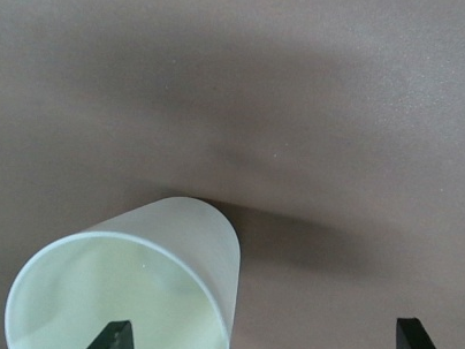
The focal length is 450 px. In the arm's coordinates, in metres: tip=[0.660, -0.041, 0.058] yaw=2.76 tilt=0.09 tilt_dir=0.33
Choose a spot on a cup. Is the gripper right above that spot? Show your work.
Cup: pixel (157, 267)
Going straight down, the gripper lands at: (279, 262)
Error right in the image ≈ -0.061 m
Error up in the image ≈ -0.003 m
Image right, in the arm's axes = (cos(yaw), sin(yaw)) = (cos(2.76), sin(2.76)) = (-0.928, 0.372)
Image up, in the arm's axes = (-sin(yaw), cos(yaw)) = (-0.372, -0.928)
Move = error right × image right + error up × image up = -0.061 × (-0.928, 0.372) + (-0.003) × (-0.372, -0.928) = (0.058, -0.020) m
New position = tip + move = (0.660, -0.041) + (0.058, -0.020) = (0.718, -0.061) m
Length of the move = √(0.058² + (-0.020)²) = 0.061 m
Lined up (within 0.02 m)? 0.061 ≥ 0.02, so no
